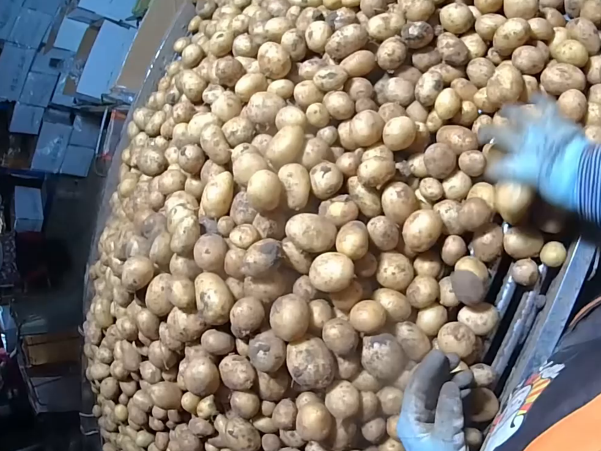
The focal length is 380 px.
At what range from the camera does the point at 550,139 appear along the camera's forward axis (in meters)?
0.292

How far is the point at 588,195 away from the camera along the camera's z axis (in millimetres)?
271

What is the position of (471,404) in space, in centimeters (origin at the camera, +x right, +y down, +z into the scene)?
(20.0, 22.1, 38.6)

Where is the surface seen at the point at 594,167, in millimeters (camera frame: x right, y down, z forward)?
(269, -63, 271)

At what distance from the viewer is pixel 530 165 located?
12.04 inches

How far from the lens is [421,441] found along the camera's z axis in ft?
0.930

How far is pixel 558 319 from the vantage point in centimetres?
33.6

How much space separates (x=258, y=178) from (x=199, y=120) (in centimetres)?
16.6

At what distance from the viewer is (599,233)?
319 mm

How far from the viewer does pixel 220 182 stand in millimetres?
484

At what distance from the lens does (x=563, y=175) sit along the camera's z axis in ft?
0.929

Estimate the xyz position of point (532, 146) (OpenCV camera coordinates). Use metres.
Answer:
(0.218, -0.083, 0.307)

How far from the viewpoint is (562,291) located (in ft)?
1.105
